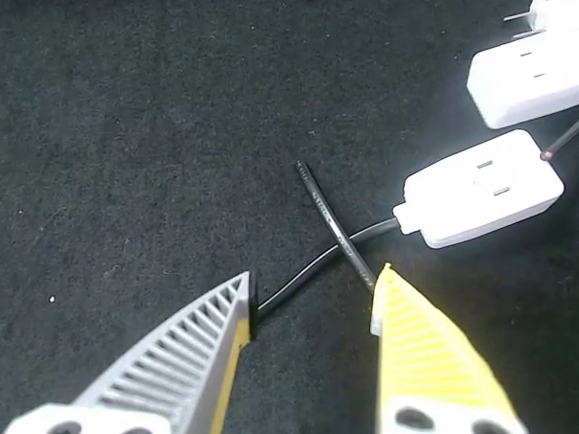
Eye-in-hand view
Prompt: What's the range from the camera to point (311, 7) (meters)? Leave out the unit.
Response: 0.229

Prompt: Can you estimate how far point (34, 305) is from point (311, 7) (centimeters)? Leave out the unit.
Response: 19.7

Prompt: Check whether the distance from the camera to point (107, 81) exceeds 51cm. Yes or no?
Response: no

